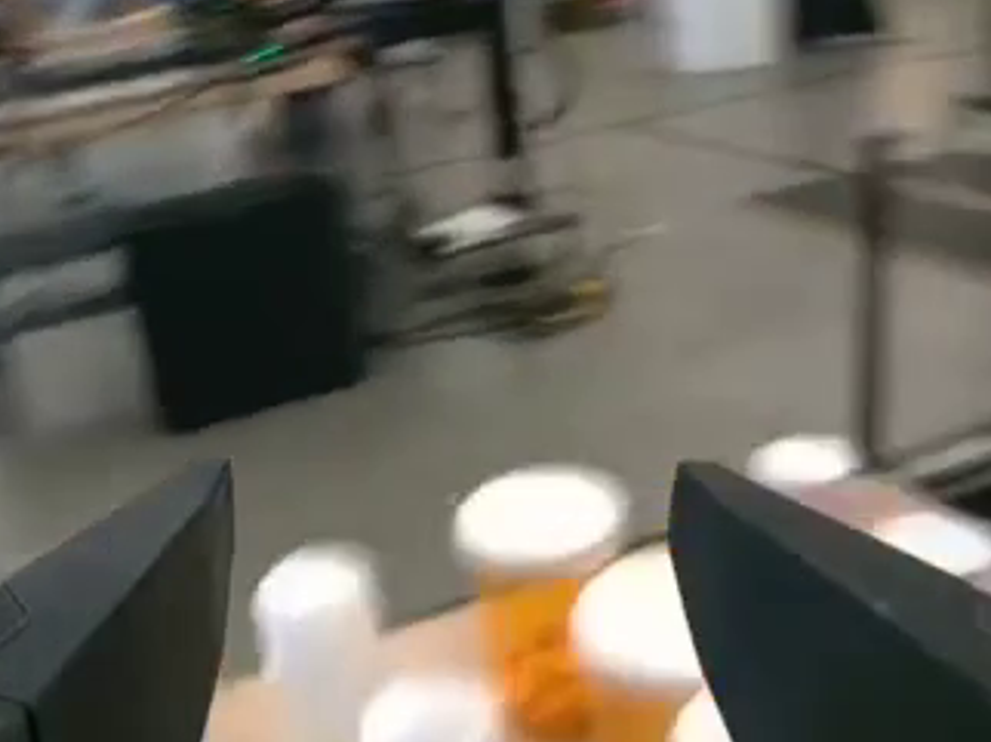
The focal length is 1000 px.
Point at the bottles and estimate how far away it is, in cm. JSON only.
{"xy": [540, 568], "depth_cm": 25.9}
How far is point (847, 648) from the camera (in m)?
0.074
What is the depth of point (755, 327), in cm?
261.8
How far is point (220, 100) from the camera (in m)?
2.792
